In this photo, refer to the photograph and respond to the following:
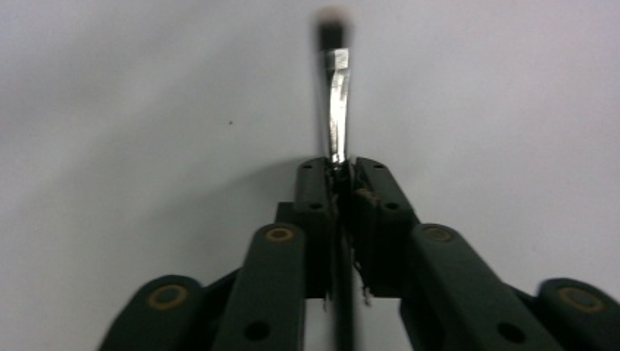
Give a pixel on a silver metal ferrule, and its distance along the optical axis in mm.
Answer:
(337,110), 98 mm

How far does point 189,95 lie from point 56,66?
0.041 meters

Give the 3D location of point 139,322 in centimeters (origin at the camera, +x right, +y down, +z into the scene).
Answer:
(-2.8, 2.4, 5.1)

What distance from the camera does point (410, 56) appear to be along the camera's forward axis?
0.337 ft

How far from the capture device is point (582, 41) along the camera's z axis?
0.106 metres

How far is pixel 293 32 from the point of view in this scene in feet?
0.326

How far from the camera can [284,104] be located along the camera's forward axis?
0.336 ft

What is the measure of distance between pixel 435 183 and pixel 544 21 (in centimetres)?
6.4

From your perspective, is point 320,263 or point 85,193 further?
point 85,193

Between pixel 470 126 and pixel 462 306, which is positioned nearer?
pixel 462 306

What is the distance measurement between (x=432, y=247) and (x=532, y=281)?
8.2cm

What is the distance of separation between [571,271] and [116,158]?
0.166m

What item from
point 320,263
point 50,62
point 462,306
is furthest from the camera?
point 50,62

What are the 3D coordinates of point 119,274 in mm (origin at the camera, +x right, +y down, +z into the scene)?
(-65, 33, 107)

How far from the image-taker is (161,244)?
106 mm

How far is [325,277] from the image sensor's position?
0.250ft

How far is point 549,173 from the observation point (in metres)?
0.112

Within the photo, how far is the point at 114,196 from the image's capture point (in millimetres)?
103
